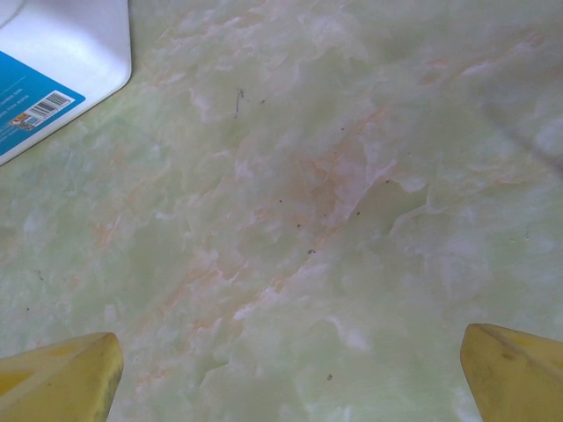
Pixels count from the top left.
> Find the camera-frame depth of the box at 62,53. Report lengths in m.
0.280 meters
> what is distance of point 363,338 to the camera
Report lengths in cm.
18.8 centimeters
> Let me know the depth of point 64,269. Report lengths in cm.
31.1 centimeters
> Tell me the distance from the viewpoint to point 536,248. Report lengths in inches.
6.5 inches
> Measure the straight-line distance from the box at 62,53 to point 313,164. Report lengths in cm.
23.2 centimeters
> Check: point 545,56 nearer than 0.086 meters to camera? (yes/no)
no
